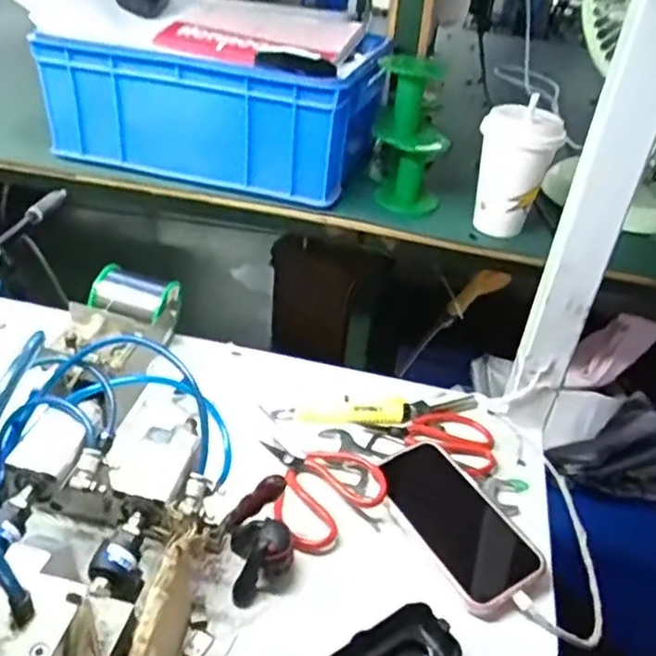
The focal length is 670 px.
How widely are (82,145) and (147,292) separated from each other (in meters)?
0.196

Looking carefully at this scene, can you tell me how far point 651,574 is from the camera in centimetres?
98.0

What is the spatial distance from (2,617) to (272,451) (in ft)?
1.109

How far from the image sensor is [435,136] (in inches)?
27.36

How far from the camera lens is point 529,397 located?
0.628 metres

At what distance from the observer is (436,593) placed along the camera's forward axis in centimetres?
49.9

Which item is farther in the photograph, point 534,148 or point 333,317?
point 333,317

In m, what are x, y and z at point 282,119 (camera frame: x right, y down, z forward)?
(-0.044, -0.200, 0.641)

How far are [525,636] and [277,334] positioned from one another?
4.433 feet

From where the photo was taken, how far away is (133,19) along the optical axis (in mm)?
759

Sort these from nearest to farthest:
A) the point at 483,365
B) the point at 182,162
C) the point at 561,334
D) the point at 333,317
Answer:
1. the point at 561,334
2. the point at 182,162
3. the point at 483,365
4. the point at 333,317

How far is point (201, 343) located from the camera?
71.3 centimetres

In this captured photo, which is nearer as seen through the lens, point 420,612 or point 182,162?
point 420,612

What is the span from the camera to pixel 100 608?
37.0cm

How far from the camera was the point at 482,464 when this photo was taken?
0.607 m

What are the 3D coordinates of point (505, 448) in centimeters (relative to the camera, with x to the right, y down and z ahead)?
(16.7, 11.4, 62.9)

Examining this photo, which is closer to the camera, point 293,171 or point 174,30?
point 293,171

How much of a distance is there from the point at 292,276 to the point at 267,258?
38.7 centimetres

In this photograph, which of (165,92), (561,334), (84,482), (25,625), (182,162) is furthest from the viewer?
(182,162)

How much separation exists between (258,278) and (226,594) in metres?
1.632

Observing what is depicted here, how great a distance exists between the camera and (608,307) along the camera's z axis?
2.771ft

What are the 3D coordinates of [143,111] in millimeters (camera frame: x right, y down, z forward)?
(-194, -228, 702)

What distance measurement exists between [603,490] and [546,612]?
60.9 cm
